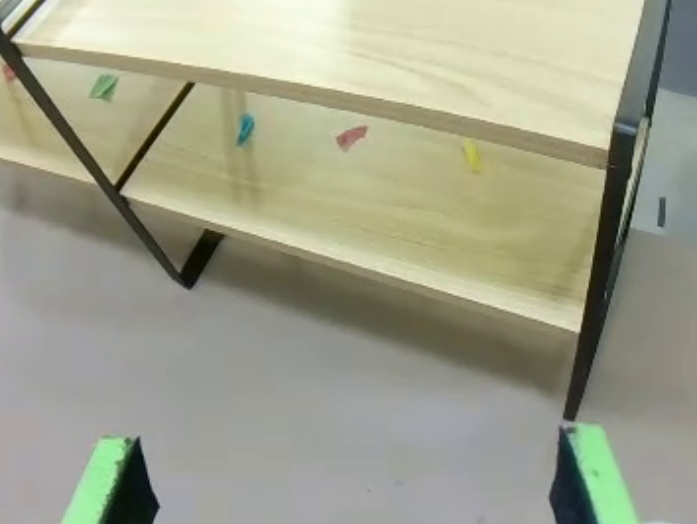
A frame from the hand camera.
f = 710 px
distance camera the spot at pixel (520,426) 57.3cm
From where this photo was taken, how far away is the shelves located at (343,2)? 37.3cm
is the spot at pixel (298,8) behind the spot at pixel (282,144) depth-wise no
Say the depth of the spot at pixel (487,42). 33.6cm
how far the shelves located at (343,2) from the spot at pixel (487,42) 8.6cm
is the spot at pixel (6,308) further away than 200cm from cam no
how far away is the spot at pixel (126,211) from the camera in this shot 60.5cm
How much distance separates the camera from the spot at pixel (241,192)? 55.6cm
